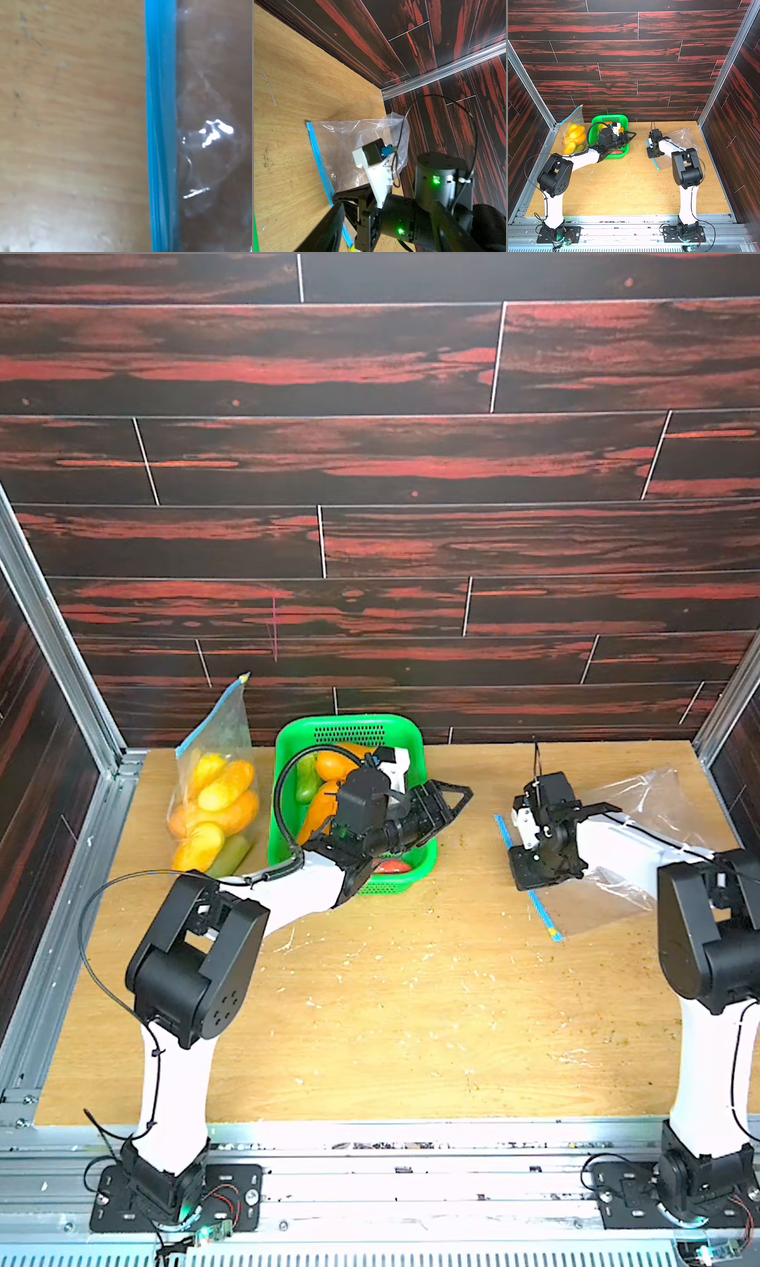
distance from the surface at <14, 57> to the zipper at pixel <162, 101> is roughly 5.9 cm
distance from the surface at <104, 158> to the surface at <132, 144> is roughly 1.2 cm
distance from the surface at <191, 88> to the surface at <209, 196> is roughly 4.1 cm
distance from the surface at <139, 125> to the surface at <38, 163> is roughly 4.3 cm
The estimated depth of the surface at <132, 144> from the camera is 9.8 cm.
